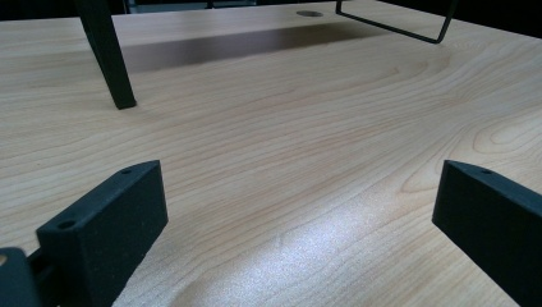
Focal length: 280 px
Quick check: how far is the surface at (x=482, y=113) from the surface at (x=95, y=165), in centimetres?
36.7
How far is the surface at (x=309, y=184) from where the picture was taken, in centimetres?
19.3
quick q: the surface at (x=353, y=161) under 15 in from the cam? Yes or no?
yes
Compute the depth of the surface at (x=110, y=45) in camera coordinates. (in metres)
0.219
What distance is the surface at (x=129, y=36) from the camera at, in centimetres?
42.0
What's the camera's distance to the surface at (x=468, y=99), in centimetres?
31.8
